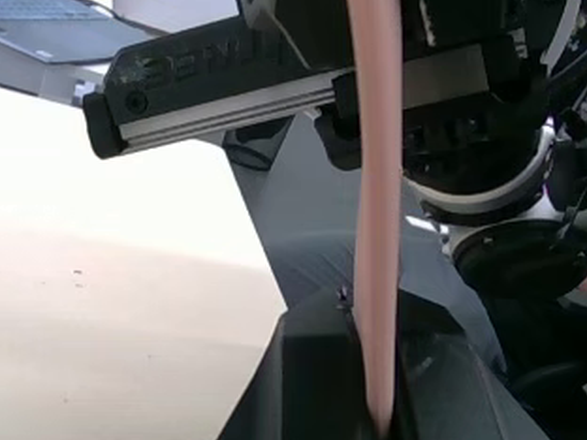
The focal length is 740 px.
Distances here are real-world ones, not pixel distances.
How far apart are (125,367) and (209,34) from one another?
0.231 meters

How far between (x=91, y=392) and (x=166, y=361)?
0.048 metres

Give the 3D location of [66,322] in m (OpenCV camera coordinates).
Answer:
(-0.110, 0.050, 0.356)

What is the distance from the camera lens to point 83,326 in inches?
14.10

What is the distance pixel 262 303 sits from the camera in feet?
1.477

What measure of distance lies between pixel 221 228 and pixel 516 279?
241mm

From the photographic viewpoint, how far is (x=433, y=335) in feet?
0.237

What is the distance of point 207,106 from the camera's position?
0.475 feet

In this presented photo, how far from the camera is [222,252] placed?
49.4 cm

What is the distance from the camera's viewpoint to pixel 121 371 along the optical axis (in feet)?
1.107

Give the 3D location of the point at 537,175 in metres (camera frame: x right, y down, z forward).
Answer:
(0.106, -0.019, 0.324)

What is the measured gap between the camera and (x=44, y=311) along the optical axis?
0.358 m

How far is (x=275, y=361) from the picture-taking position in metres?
0.071

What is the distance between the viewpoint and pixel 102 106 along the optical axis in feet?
0.499

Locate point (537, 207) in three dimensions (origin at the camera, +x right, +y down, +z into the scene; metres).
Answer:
(0.110, -0.005, 0.337)
